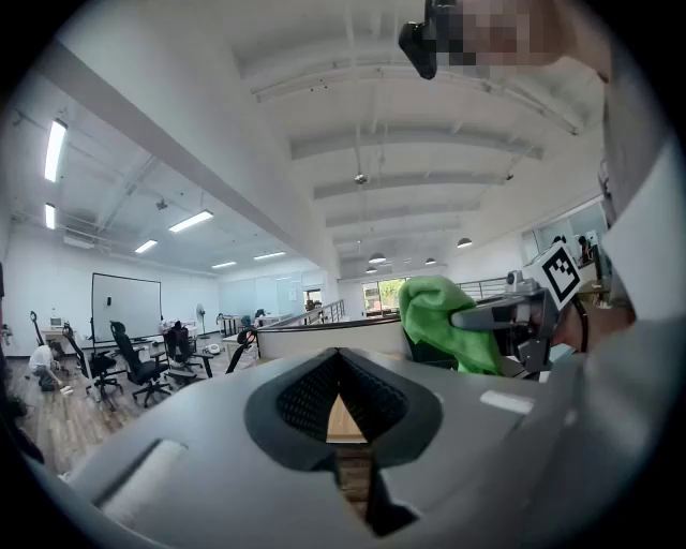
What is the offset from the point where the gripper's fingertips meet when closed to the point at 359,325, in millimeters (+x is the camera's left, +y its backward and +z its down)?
(-167, -1194, 394)

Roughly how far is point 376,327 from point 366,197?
403.7 centimetres

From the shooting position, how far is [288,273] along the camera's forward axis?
21.125 feet

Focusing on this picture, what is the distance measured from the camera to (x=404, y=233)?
19.739 feet

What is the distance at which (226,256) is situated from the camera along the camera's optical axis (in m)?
6.151

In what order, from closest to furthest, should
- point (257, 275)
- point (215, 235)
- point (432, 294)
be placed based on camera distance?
point (432, 294) < point (215, 235) < point (257, 275)

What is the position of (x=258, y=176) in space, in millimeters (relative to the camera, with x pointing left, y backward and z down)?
(854, -1483, -1026)

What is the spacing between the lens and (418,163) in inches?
123.28

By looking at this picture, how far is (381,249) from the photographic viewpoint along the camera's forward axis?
678.6cm

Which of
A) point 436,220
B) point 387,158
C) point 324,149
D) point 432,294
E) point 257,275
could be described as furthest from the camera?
point 257,275

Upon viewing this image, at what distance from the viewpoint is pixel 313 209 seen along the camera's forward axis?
3934 millimetres

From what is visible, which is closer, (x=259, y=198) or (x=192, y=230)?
(x=259, y=198)

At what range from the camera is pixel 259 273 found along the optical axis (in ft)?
21.178

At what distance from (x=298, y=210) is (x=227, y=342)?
2.541 m

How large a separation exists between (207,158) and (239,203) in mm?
536

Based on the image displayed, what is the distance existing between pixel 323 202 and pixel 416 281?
464.7cm

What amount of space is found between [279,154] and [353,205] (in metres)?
3.043

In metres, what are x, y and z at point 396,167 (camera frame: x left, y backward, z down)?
(-1.346, -3.291, -2.447)

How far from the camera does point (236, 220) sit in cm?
415.9

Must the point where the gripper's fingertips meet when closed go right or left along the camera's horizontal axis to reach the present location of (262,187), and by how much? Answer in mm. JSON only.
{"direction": "left", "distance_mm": 845}

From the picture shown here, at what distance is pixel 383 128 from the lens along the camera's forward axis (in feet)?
7.072

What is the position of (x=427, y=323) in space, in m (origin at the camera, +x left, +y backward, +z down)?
(-0.115, -0.190, 0.067)

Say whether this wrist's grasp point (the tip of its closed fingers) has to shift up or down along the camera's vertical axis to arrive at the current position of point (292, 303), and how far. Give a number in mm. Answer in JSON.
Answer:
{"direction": "down", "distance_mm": 1227}

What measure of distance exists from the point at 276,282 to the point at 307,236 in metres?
3.872

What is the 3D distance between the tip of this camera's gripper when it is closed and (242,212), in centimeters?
181.9

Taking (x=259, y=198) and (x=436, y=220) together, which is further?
(x=436, y=220)

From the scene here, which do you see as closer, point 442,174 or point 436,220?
point 442,174
